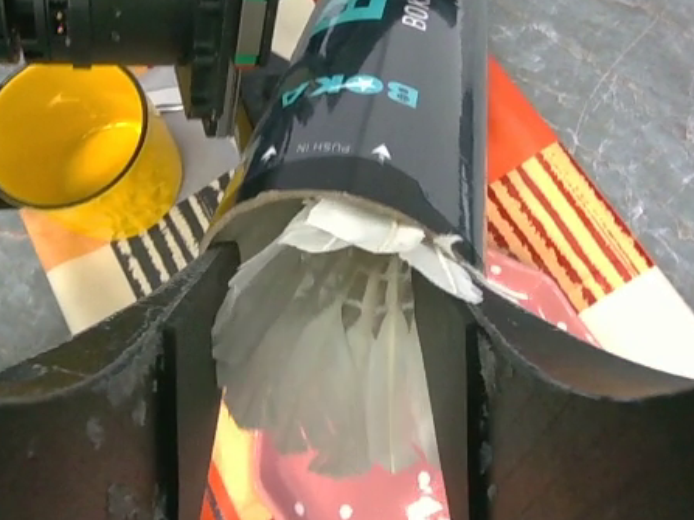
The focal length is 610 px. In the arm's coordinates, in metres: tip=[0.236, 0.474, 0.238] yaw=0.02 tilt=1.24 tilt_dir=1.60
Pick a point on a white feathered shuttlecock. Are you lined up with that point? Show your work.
White feathered shuttlecock: pixel (319, 357)
Going straight down, the gripper lands at: (323, 258)
Error right in the picture ≈ -0.001 m
Error up in the picture ≈ -0.022 m
Picture right, in the arm's axes = (cos(yaw), sin(yaw)) = (cos(0.02), sin(0.02)) = (1.000, 0.020)
Picture up, in the arm's axes = (-sin(yaw), cos(yaw)) = (-0.020, 1.000)
Move = error right × picture right + error up × picture up = -0.001 × (1.000, 0.020) + (-0.022) × (-0.020, 1.000) = (-0.001, -0.022) m
New position = tip + move = (0.236, 0.474) + (-0.001, -0.022) = (0.235, 0.452) m
Distance to move = √((-0.001)² + (-0.022)²) = 0.022 m
Lined up (within 0.02 m)? 0.022 ≥ 0.02, so no
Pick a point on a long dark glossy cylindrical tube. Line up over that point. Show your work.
Long dark glossy cylindrical tube: pixel (376, 117)
Going straight down, the gripper lands at: (323, 258)
Error right in the picture ≈ 0.014 m
Error up in the picture ≈ 0.032 m
Picture right, in the arm's axes = (cos(yaw), sin(yaw)) = (cos(0.02), sin(0.02)) = (1.000, 0.020)
Picture up, in the arm's axes = (-sin(yaw), cos(yaw)) = (-0.020, 1.000)
Move = error right × picture right + error up × picture up = 0.014 × (1.000, 0.020) + 0.032 × (-0.020, 1.000) = (0.013, 0.032) m
New position = tip + move = (0.236, 0.474) + (0.013, 0.032) = (0.249, 0.506) m
Distance to move = √(0.013² + 0.032²) = 0.035 m
Lined up before the move (within 0.02 m)? 0.035 ≥ 0.02, so no
